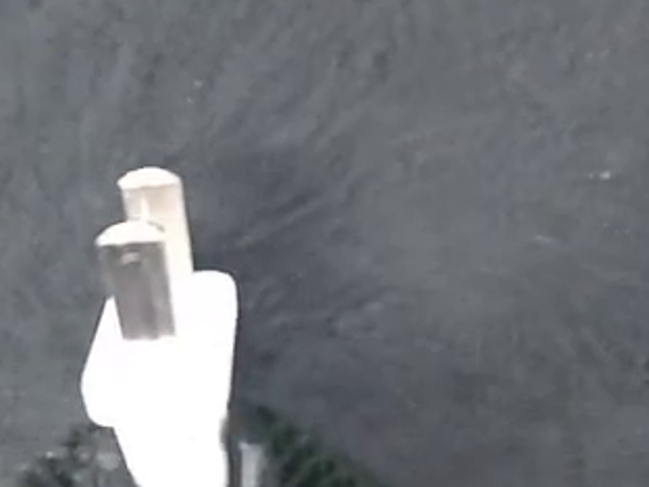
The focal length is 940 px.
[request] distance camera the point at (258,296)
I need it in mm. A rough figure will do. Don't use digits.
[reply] One hundred twenty-two millimetres
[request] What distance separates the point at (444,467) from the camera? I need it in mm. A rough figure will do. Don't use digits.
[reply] One hundred thirty-two millimetres
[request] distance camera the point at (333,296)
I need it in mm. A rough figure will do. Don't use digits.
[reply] One hundred twenty-three millimetres
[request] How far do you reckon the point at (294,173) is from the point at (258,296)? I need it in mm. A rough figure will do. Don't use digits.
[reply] Seventeen millimetres
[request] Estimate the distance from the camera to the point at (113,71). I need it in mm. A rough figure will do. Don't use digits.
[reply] One hundred twelve millimetres
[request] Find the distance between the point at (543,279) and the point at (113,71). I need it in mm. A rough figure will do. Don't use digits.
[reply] Sixty millimetres
